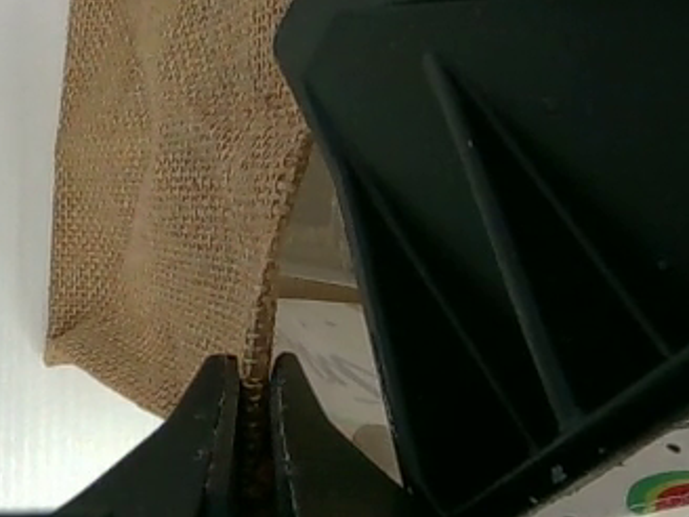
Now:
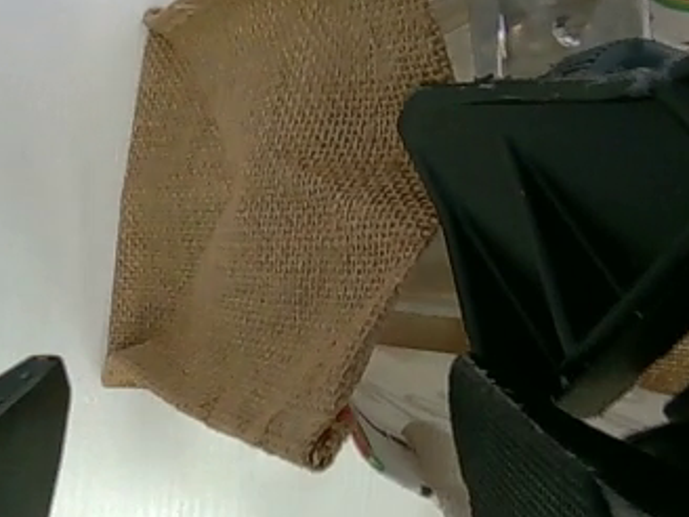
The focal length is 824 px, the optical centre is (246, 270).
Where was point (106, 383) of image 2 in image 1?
[48, 361]
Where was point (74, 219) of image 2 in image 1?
[3, 178]
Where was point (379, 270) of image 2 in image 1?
moved
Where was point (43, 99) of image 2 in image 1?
out of view
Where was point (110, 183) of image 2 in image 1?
[43, 135]
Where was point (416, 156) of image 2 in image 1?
moved
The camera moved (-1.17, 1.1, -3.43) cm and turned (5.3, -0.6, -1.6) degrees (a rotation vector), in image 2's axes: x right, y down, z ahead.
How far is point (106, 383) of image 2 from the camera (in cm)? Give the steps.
Same point in image 1: (48, 361)
Lens distortion: small
Without the rotation = (48, 361) rotated by (-5.3, 0.6, 1.6) degrees = (51, 433)
Parallax in x = 51 - 106 = -55 px
Pixels from centre = 51 - 246 = -195 px
Depth = (focal length * move right - pixels from centre * move ahead) / parallax = (824 * (-1.17) - (-195) * (-3.43)) / (-55) = (-964.08 - 668.85) / (-55) = -1632.93 / (-55) = 29.7 cm
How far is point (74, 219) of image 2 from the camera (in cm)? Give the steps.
Same point in image 1: (3, 178)
Lens distortion: small
Without the rotation = (3, 178) rotated by (-5.3, 0.6, 1.6) degrees = (15, 248)
Parallax in x = 15 - 74 = -59 px
Pixels from centre = 15 - 246 = -231 px
Depth = (focal length * move right - pixels from centre * move ahead) / parallax = (824 * (-1.17) - (-231) * (-3.43)) / (-59) = (-964.08 - 792.33) / (-59) = -1756.41 / (-59) = 29.8 cm
